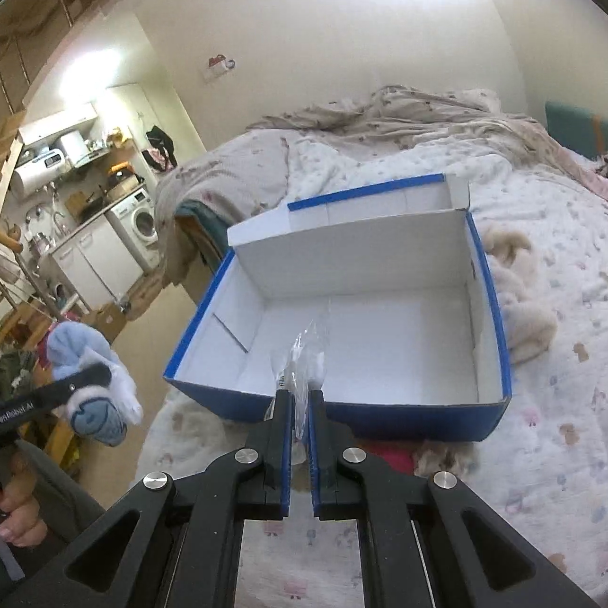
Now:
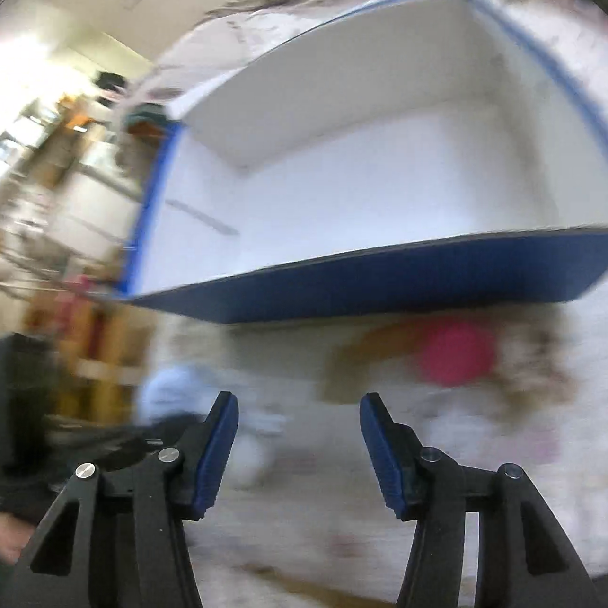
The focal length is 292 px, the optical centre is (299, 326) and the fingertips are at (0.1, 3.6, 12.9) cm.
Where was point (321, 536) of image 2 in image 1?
[279, 580]
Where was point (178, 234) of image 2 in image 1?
[213, 342]
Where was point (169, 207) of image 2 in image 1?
[212, 319]
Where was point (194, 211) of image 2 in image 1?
[225, 326]
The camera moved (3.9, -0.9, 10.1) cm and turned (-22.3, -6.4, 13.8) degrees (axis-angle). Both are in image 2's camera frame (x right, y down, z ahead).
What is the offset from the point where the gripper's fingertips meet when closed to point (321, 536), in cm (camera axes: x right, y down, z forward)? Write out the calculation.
In image 1: (279, 580)
Lens distortion: too large to triangulate
Depth by eye ≈ 17.7 cm
Right of the camera ≈ 1.7 cm
Down from the camera ≈ 15.8 cm
Offset = (right, down, depth) - fingertips = (1.7, 15.8, 17.7) - (0.1, 3.6, 12.9) = (1.6, 12.2, 4.8) cm
Between the fingers? no
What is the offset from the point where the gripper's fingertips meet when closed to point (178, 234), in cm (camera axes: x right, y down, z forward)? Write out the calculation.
In image 1: (213, 342)
Lens distortion: too large to triangulate
Depth by eye ≈ 26.2 cm
Right of the camera ≈ -12.0 cm
Down from the camera ≈ -9.1 cm
Offset = (right, down, depth) - fingertips = (-12.0, -9.1, 26.2) - (0.1, 3.6, 12.9) = (-12.1, -12.7, 13.3) cm
Between the fingers? no
